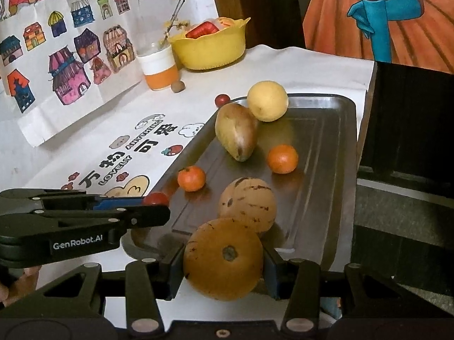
Starting at the camera, which would the arm touch after the shorter straight move, the orange fruit at (x=282, y=157) or the pale brownish fruit at (x=223, y=257)?
The pale brownish fruit
Is the sign of range_to(the pale brownish fruit at (x=223, y=257)) minus range_to(the orange fruit at (x=282, y=157)) negative or positive?
Negative
Would the tray at (x=313, y=227) sit on the right once the photo is rotated through 180 degrees?
No
